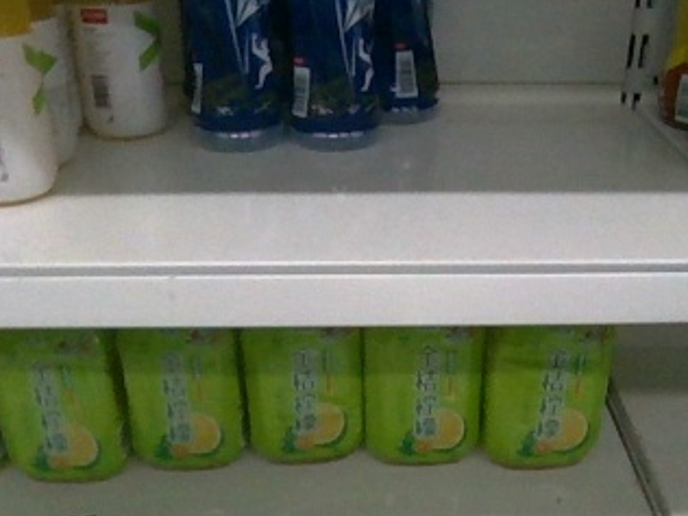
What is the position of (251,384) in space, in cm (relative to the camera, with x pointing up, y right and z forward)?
(-10.0, -7.3, 68.8)

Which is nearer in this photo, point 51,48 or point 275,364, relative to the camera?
point 51,48

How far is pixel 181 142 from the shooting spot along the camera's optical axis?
684 millimetres

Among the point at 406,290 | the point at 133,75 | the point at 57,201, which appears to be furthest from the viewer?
the point at 133,75

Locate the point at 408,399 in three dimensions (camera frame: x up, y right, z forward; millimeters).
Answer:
(-113, 51, 684)

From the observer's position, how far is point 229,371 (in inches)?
26.84

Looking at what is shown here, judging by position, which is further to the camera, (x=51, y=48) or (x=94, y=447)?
(x=94, y=447)

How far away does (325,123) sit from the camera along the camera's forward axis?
65.4 centimetres

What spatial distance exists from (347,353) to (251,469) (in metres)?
0.134

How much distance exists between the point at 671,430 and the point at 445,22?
0.408m

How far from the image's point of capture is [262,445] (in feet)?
2.337

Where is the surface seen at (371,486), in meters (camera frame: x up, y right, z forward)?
(-0.187, 0.022, 0.698)

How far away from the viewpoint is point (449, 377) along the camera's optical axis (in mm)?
676

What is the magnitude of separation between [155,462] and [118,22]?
34.2 centimetres

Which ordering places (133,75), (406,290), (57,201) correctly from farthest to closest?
1. (133,75)
2. (57,201)
3. (406,290)

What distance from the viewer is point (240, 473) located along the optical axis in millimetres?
712

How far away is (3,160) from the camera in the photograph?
1.787 ft

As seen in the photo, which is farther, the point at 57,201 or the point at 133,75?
the point at 133,75

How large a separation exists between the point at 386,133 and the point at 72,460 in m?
0.360

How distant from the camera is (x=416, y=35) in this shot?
0.697m

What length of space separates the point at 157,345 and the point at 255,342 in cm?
7.3

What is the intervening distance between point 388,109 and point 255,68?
0.395 feet

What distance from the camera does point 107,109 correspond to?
678 millimetres
